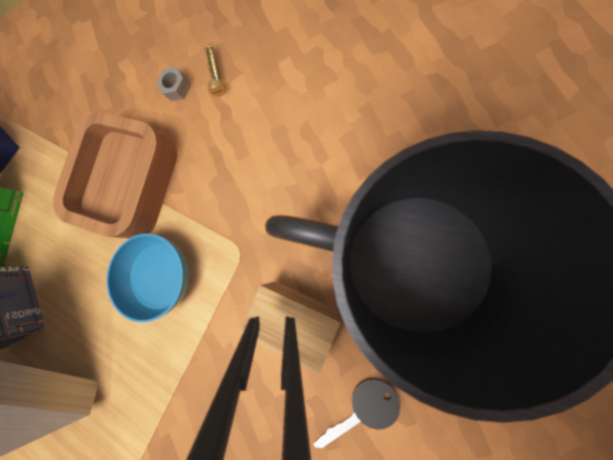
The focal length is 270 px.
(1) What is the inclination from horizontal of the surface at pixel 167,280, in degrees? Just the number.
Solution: 0
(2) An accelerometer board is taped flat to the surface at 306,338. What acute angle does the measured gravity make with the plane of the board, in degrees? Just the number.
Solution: 90
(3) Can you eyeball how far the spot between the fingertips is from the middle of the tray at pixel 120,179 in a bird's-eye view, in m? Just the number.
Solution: 0.158
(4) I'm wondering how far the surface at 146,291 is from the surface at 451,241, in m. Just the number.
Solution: 0.202
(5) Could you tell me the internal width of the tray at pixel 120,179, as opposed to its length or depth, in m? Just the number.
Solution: 0.053
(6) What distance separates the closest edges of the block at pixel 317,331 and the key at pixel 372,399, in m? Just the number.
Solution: 0.024
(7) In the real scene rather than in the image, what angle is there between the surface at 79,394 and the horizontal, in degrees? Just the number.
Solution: 90
